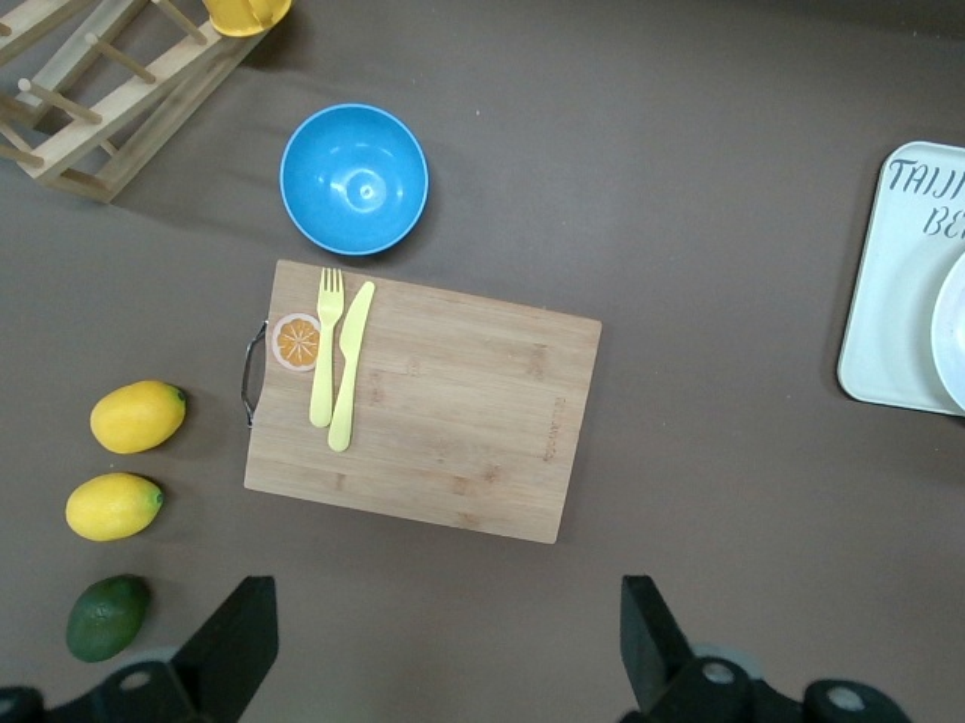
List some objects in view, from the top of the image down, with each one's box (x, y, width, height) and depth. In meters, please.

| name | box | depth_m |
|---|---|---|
| wooden mug rack | [0, 0, 267, 203] | 0.490 |
| blue bowl | [279, 104, 149, 152] | 0.568 |
| white tray | [838, 142, 127, 274] | 0.593 |
| wooden cutting board | [244, 261, 358, 281] | 0.594 |
| yellow fork | [309, 268, 35, 160] | 0.576 |
| yellow knife | [329, 282, 46, 170] | 0.579 |
| orange slice | [271, 313, 49, 59] | 0.581 |
| yellow lemon | [90, 381, 97, 72] | 0.550 |
| yellow lemon | [65, 473, 98, 69] | 0.562 |
| green avocado | [66, 574, 85, 89] | 0.570 |

